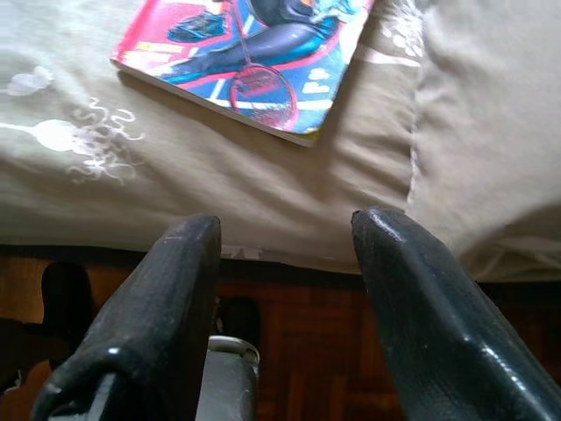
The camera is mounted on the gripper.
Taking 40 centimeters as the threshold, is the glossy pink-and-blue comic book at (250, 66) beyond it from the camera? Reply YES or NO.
NO
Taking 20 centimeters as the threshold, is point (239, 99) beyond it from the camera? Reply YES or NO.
YES
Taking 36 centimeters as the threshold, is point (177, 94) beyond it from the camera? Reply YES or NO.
NO
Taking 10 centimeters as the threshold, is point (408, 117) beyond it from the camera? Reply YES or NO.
YES
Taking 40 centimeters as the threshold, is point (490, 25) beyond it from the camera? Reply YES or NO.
NO
